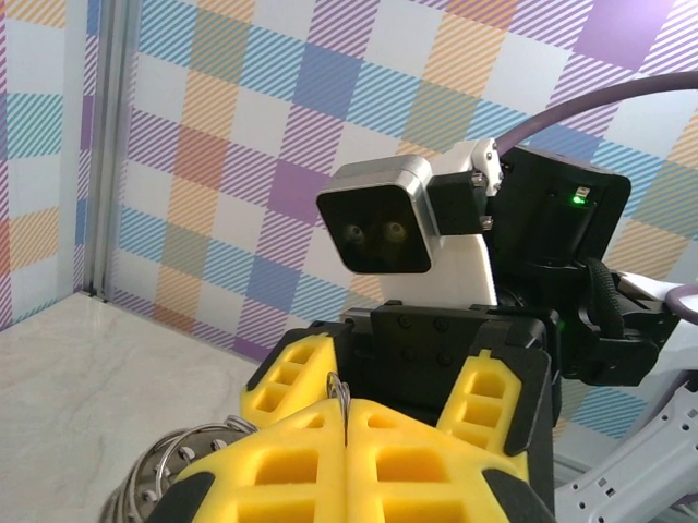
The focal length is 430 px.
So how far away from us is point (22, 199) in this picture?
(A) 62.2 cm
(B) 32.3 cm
A
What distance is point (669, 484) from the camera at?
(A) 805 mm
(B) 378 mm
B
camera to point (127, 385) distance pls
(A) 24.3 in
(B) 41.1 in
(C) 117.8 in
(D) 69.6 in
A
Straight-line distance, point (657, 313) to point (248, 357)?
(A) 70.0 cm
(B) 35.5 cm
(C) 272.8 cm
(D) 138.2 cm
A
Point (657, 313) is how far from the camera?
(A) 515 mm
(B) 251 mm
B
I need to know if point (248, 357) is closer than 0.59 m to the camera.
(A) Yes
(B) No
B
